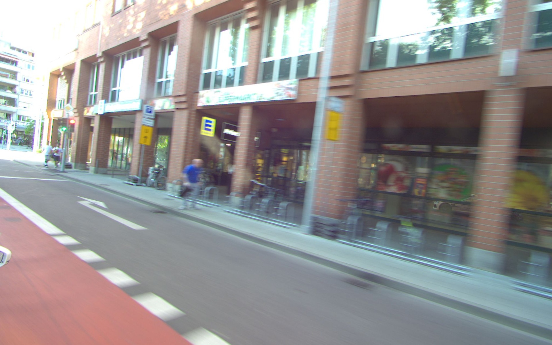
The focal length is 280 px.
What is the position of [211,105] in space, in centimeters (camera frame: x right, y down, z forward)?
(-267, -291, 1145)

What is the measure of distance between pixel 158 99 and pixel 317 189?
10171 mm

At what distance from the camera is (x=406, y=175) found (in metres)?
10.7

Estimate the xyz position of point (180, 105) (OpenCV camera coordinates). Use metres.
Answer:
(-4.25, -3.14, 12.45)

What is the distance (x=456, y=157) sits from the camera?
9.69 meters

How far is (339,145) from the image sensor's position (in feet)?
25.6

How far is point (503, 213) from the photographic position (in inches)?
228

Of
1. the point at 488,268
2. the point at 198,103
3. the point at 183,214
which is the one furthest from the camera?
the point at 198,103

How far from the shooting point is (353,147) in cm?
783

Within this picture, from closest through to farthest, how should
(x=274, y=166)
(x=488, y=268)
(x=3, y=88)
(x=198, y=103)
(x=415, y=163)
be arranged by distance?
1. (x=488, y=268)
2. (x=198, y=103)
3. (x=415, y=163)
4. (x=274, y=166)
5. (x=3, y=88)

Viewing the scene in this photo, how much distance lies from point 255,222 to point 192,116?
6357mm

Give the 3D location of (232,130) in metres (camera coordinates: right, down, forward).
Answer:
(-2.26, -2.43, 14.32)

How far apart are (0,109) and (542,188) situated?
8316 centimetres

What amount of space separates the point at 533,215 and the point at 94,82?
25.0 m

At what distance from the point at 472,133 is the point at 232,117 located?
937 cm

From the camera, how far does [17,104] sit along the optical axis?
61.1m

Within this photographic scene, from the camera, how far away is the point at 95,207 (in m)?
8.24

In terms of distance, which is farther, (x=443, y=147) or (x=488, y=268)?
(x=443, y=147)

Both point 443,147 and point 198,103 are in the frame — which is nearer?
point 443,147

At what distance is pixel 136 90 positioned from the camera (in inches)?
642

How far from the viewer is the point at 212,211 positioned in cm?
933

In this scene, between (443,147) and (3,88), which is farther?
(3,88)

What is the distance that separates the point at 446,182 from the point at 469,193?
2.49ft
